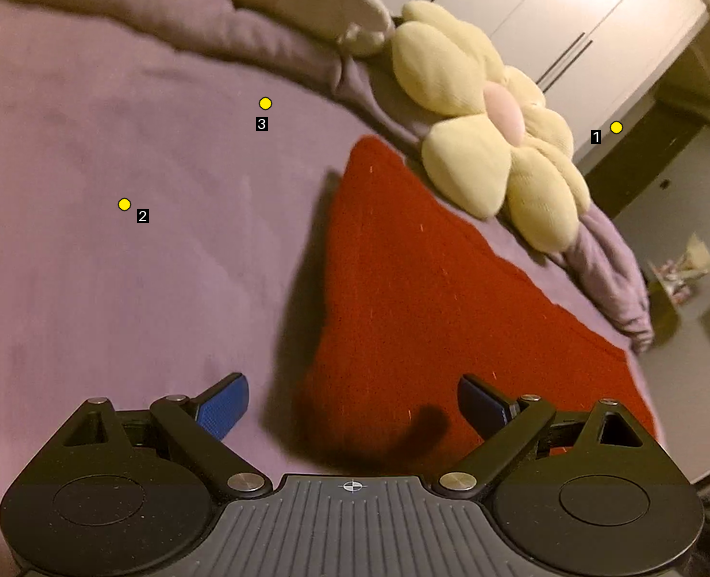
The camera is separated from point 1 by 111.2 inches.
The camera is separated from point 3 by 14.1 inches.
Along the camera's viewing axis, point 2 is 6.8 inches out.
